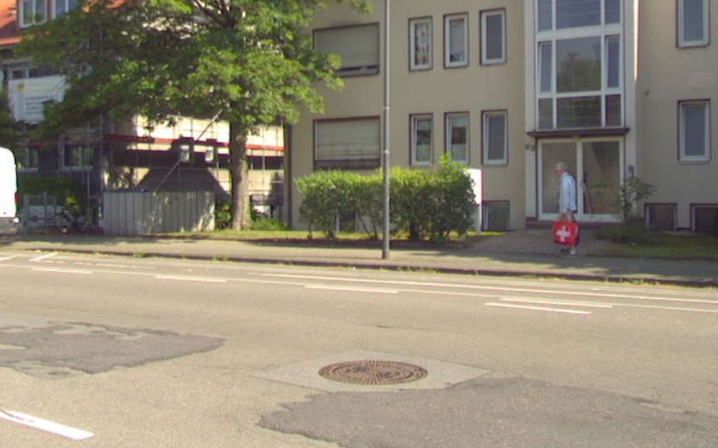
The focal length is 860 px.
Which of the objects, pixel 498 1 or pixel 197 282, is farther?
pixel 498 1

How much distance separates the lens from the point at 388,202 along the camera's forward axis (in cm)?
1902

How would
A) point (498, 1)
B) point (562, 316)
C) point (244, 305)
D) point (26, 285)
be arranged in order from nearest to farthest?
point (562, 316) → point (244, 305) → point (26, 285) → point (498, 1)

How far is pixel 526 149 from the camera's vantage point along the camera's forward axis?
24.1m

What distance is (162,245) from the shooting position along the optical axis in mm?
21240

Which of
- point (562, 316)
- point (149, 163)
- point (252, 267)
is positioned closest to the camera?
point (562, 316)

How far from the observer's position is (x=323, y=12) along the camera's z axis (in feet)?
88.4

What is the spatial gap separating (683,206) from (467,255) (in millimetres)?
7557

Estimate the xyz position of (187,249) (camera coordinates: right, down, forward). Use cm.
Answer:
(-404, 58, 2001)

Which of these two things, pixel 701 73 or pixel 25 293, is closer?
pixel 25 293

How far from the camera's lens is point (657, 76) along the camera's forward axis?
22.4 meters

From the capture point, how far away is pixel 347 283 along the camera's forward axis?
13.5m

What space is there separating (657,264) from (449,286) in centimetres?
495

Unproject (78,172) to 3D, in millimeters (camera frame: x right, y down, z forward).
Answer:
(-10772, -1939, 32484)

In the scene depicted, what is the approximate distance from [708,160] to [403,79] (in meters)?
8.68

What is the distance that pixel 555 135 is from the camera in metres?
22.2

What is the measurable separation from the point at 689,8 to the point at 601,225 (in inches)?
253

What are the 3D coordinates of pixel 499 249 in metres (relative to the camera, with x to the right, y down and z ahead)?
(3.02, 0.52, 18.86)

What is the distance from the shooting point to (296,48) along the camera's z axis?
2388 centimetres

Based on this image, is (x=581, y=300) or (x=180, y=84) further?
(x=180, y=84)

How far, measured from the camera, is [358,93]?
26444mm

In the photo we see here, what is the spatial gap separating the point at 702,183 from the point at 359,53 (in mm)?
10502

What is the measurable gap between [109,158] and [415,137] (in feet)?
39.9
